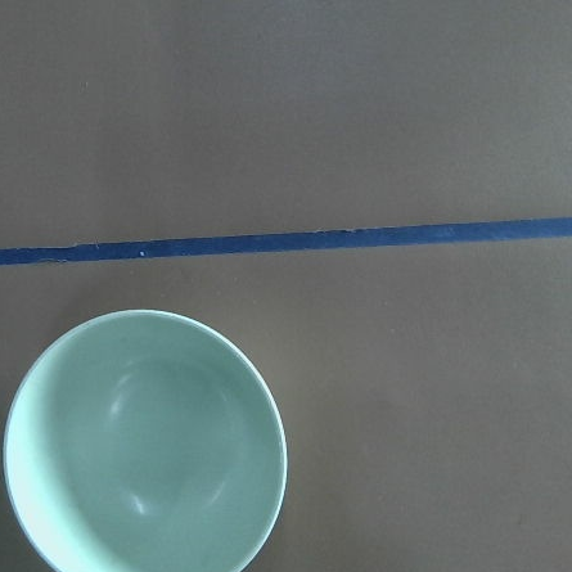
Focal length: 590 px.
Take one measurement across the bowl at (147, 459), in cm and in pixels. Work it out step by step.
Physical span: about 13.7 cm
Opposite edges: (4, 442), (284, 442)
Span in pixels = 284 - 4 = 280 px
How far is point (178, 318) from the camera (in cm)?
28.5
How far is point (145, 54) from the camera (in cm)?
35.3
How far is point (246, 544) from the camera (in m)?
0.278
